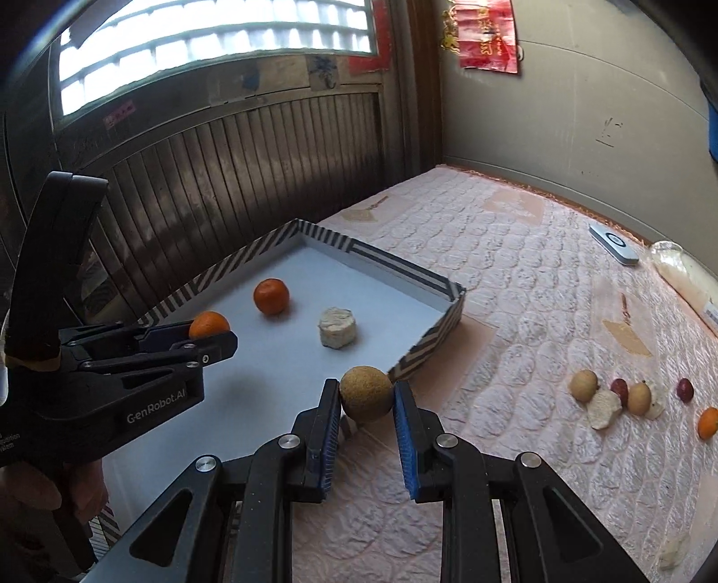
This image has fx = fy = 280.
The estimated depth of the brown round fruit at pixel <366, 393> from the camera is 11 centimeters.
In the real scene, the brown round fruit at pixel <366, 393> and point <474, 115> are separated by 79 centimeters, point to point.
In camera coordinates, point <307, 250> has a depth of 32 centimeters.
